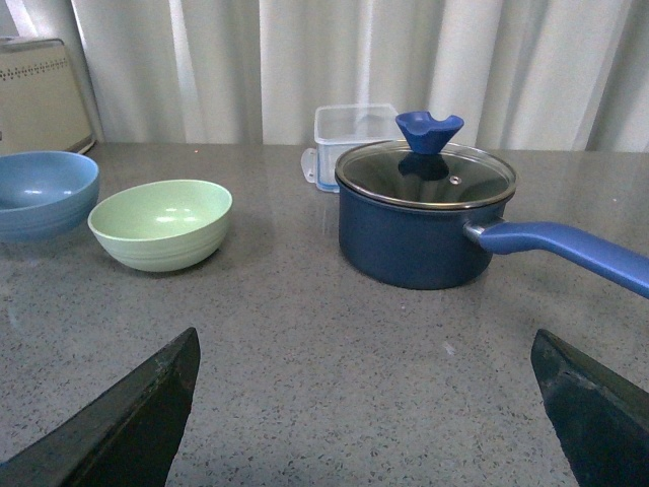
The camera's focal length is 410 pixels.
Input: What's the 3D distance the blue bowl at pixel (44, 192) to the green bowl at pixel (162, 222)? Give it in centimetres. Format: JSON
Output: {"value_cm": 15.2}
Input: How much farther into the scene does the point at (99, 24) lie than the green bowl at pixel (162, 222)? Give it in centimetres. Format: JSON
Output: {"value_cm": 21.5}
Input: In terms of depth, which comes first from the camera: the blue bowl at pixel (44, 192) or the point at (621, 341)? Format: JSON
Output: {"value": "point at (621, 341)"}
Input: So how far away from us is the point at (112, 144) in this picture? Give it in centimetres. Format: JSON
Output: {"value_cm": 76.4}
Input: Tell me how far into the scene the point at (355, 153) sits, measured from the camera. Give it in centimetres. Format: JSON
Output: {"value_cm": 42.1}
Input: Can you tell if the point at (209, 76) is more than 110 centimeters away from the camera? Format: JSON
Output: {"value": false}
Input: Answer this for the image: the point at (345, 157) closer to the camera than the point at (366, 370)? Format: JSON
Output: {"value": false}
